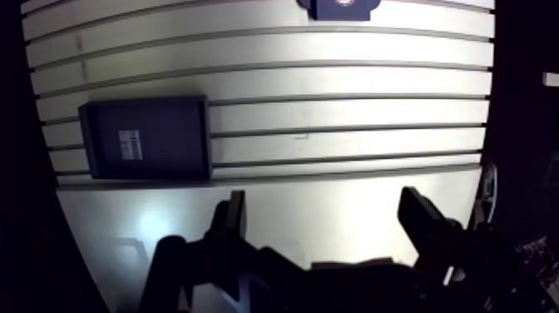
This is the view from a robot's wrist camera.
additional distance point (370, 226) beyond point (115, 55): 10.8 cm
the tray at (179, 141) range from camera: 47.9 cm
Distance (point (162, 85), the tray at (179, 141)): 9.1 cm
